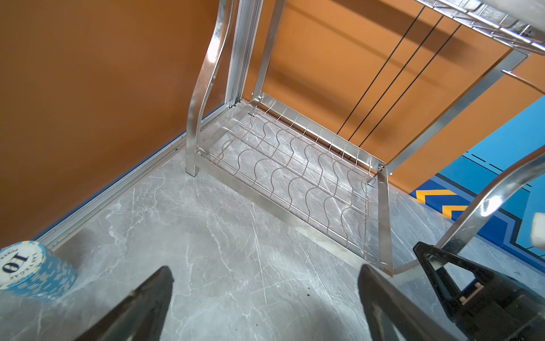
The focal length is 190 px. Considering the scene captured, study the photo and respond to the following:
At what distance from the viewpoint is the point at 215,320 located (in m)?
0.24

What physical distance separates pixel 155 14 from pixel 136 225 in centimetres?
28.8

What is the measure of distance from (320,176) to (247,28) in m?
0.39

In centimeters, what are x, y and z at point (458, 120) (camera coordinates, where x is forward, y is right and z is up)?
(43.7, 44.1, 10.1)

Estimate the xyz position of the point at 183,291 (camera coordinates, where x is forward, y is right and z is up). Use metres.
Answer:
(0.254, -0.110, -0.154)

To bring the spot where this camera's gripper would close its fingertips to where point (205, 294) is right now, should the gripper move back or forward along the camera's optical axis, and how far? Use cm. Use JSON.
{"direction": "forward", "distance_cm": 16.4}

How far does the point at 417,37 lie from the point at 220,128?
1.502 ft

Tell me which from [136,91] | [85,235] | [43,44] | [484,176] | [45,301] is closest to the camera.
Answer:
[43,44]

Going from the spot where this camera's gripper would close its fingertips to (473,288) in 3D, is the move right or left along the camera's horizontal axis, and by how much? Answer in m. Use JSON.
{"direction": "right", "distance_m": 0.220}

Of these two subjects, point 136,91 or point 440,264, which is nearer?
point 440,264

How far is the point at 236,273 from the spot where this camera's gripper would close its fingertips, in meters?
0.22

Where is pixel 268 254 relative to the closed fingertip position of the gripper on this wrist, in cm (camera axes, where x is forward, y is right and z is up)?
(22.3, 0.2, -8.5)

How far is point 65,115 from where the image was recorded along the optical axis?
230mm

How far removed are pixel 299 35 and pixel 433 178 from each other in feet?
1.68

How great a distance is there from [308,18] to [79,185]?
21.28 inches

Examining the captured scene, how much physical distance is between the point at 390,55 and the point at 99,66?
52.9cm

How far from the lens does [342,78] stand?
485mm

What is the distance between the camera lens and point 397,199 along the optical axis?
0.52 meters

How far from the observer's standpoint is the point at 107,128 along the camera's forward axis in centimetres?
28.6

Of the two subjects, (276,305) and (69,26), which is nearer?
(69,26)

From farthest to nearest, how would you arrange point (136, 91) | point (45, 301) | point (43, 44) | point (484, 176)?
point (484, 176), point (136, 91), point (45, 301), point (43, 44)

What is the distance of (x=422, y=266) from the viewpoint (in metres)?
0.25

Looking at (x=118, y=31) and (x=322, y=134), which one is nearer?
(x=118, y=31)

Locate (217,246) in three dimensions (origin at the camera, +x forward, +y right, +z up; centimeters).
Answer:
(30.1, -7.9, -11.6)

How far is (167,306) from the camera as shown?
92 millimetres

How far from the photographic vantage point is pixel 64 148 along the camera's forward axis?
0.25 metres

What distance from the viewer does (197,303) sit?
0.25 m
